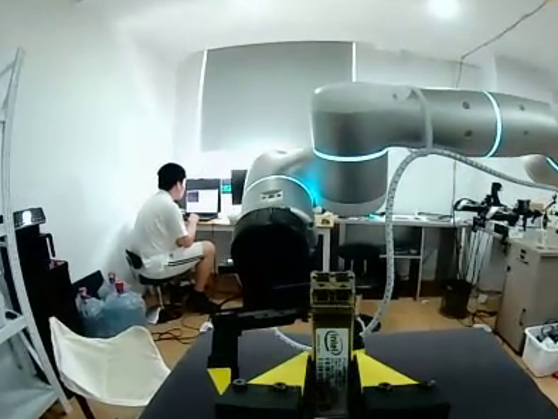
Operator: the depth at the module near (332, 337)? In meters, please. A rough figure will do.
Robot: From the viewpoint of this photo, the module near (332, 337) is 0.10 m away.
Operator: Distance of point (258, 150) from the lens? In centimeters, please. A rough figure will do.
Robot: In camera coordinates, point (258, 150) has a depth of 303 cm.
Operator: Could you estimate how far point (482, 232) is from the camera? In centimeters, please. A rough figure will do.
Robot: Point (482, 232) lies at roughly 210 cm from the camera.
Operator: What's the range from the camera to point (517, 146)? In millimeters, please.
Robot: In this image, the depth of point (517, 146) is roughly 305 mm.
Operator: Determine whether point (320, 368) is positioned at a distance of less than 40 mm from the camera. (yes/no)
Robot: no
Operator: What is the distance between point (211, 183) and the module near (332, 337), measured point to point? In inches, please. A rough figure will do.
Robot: Point (211, 183) and the module near (332, 337) sit about 116 in from each other.
